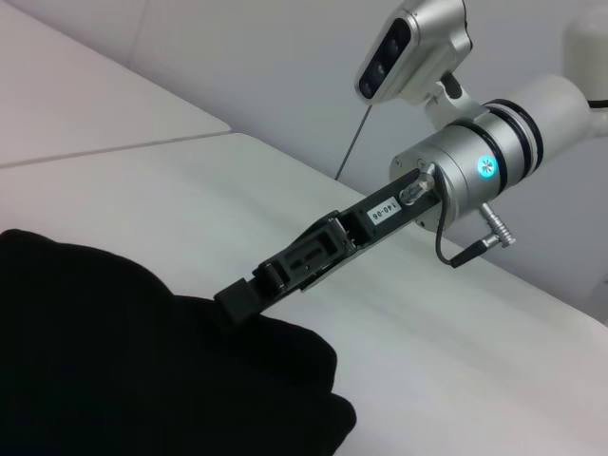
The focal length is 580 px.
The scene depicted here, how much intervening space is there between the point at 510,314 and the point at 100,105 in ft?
1.727

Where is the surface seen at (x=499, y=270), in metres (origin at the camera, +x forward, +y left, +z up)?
(0.775, -0.268, -0.052)

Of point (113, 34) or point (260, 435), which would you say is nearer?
point (260, 435)

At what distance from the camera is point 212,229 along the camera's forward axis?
1.724 feet

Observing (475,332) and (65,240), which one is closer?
(65,240)

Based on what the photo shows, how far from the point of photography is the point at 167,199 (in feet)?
1.778

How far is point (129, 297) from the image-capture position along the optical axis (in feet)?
1.145

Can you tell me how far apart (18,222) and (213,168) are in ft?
0.931

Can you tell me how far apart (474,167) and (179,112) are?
521mm

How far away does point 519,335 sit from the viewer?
597 millimetres

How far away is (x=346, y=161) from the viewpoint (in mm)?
848

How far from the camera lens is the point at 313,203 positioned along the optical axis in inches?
27.69

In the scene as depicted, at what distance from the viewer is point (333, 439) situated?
0.330 m

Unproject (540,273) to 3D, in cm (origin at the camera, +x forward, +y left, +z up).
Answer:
(80.7, -33.4, -5.8)

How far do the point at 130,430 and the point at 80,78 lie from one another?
1.932 ft

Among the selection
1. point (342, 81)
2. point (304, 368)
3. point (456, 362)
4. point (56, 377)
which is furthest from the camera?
point (342, 81)

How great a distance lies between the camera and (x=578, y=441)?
1.494 ft

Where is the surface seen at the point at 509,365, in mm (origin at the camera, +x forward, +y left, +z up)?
(528, -191, -122)

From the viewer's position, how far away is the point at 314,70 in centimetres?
82.7

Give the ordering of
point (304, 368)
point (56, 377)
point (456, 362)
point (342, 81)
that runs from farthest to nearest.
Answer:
point (342, 81), point (456, 362), point (304, 368), point (56, 377)

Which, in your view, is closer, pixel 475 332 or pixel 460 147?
pixel 460 147

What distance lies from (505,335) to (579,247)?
0.276 metres

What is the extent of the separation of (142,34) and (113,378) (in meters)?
0.713
